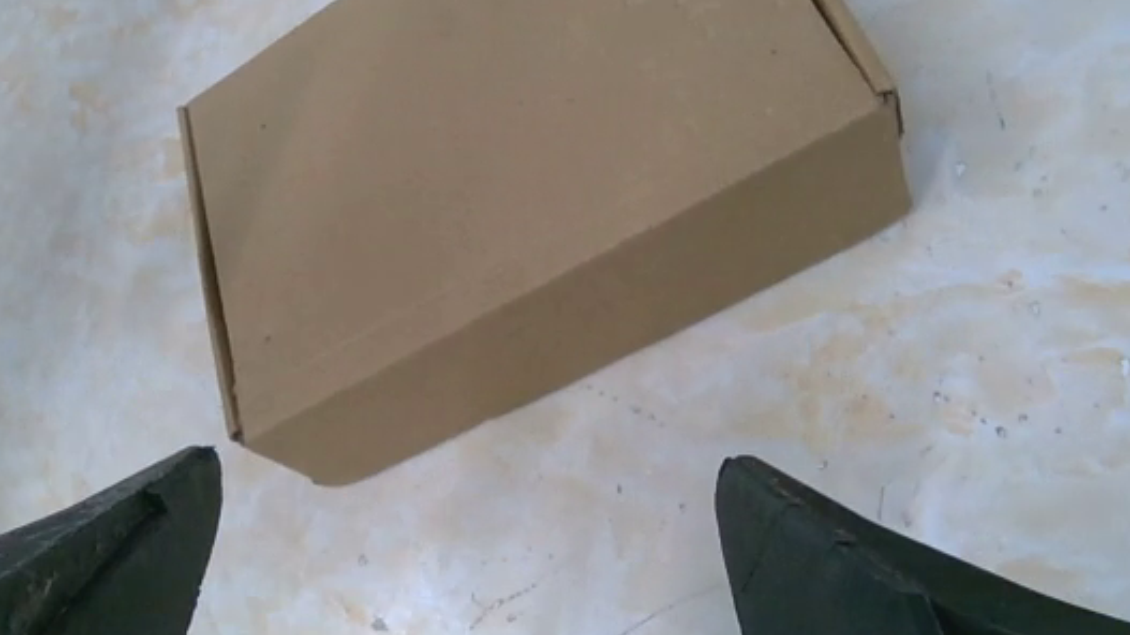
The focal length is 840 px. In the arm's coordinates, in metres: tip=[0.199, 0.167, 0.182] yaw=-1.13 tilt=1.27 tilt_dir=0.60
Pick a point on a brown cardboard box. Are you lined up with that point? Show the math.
Brown cardboard box: pixel (605, 108)
Spot straight below the gripper: (690, 576)
Gap right in the picture ≈ 0.000 m
Gap up in the picture ≈ 0.150 m
Picture right, in the arm's axes = (cos(yaw), sin(yaw)) = (cos(-1.13), sin(-1.13)) = (0.427, -0.904)
Picture up, in the arm's axes = (-sin(yaw), cos(yaw)) = (0.904, 0.427)
Move = gap right × picture right + gap up × picture up = 0.000 × (0.427, -0.904) + 0.150 × (0.904, 0.427) = (0.136, 0.064) m
Goal = tip + move = (0.199, 0.167) + (0.136, 0.064) = (0.335, 0.231) m
Length of the move = √(0.136² + 0.064²) = 0.150 m
Lined up (within 0.02 m)? 0.150 ≥ 0.02, so no
